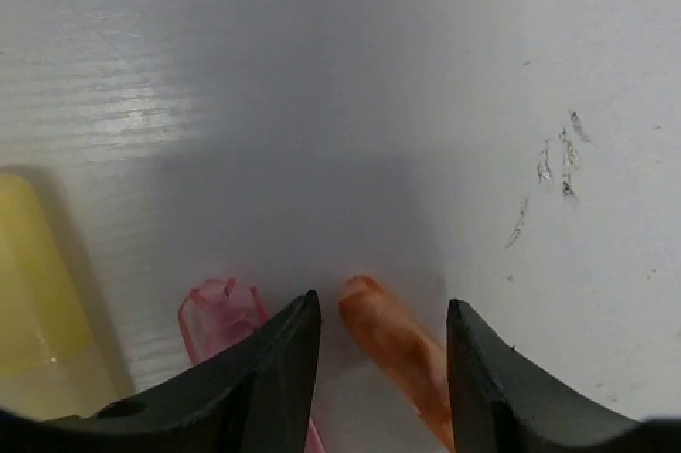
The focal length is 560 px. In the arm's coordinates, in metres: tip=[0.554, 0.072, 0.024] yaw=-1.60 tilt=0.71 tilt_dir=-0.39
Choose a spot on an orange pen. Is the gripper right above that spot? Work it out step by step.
Orange pen: pixel (404, 357)
Spot straight below the gripper: (381, 309)
Gap right in the image ≈ 0.005 m
Gap up in the image ≈ -0.014 m
Image right, in the arm's axes = (cos(yaw), sin(yaw)) = (cos(-1.60), sin(-1.60)) = (-0.029, -1.000)
Image up, in the arm's axes = (-sin(yaw), cos(yaw)) = (1.000, -0.029)
Move = gap right * image right + gap up * image up = 0.005 * (-0.029, -1.000) + (-0.014) * (1.000, -0.029) = (-0.014, -0.005) m
Target = tip + move = (0.554, 0.072) + (-0.014, -0.005) = (0.540, 0.067) m
Length of the move = sqrt((-0.014)^2 + (-0.005)^2) = 0.015 m
Lined up (within 0.02 m)? 0.015 < 0.02, so yes
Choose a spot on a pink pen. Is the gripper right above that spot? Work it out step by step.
Pink pen: pixel (230, 323)
Spot straight below the gripper: (381, 309)
Gap right in the image ≈ -0.040 m
Gap up in the image ≈ -0.001 m
Image right, in the arm's axes = (cos(yaw), sin(yaw)) = (cos(-1.60), sin(-1.60)) = (-0.029, -1.000)
Image up, in the arm's axes = (-sin(yaw), cos(yaw)) = (1.000, -0.029)
Move = gap right * image right + gap up * image up = -0.040 * (-0.029, -1.000) + (-0.001) * (1.000, -0.029) = (0.000, 0.040) m
Target = tip + move = (0.554, 0.072) + (0.000, 0.040) = (0.554, 0.112) m
Length of the move = sqrt(0.000^2 + 0.040^2) = 0.040 m
Lined up (within 0.02 m)? 0.040 >= 0.02, so no
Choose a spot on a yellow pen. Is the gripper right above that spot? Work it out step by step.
Yellow pen: pixel (10, 285)
Spot straight below the gripper: (381, 309)
Gap right in the image ≈ -0.084 m
Gap up in the image ≈ 0.016 m
Image right, in the arm's axes = (cos(yaw), sin(yaw)) = (cos(-1.60), sin(-1.60)) = (-0.029, -1.000)
Image up, in the arm's axes = (-sin(yaw), cos(yaw)) = (1.000, -0.029)
Move = gap right * image right + gap up * image up = -0.084 * (-0.029, -1.000) + 0.016 * (1.000, -0.029) = (0.018, 0.084) m
Target = tip + move = (0.554, 0.072) + (0.018, 0.084) = (0.572, 0.156) m
Length of the move = sqrt(0.018^2 + 0.084^2) = 0.086 m
Lined up (within 0.02 m)? 0.086 >= 0.02, so no
